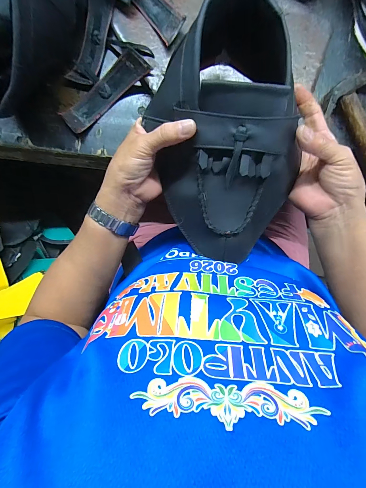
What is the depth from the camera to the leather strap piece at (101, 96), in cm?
32.2
